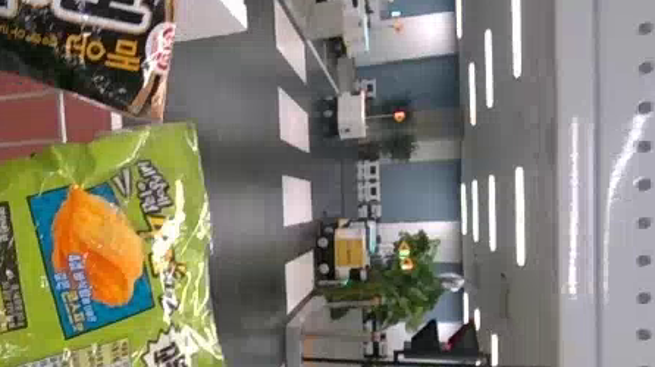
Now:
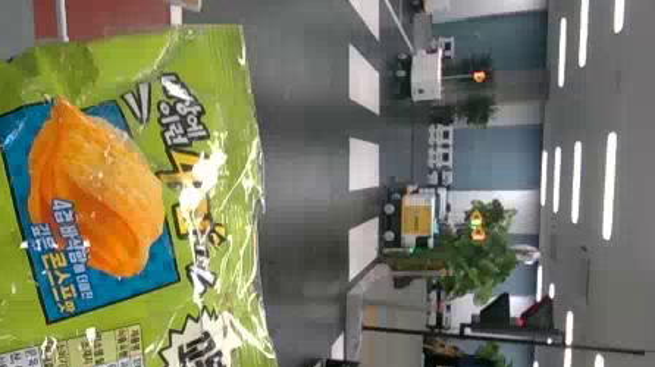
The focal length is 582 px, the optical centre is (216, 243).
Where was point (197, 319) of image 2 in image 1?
[167, 332]
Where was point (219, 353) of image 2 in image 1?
[183, 356]
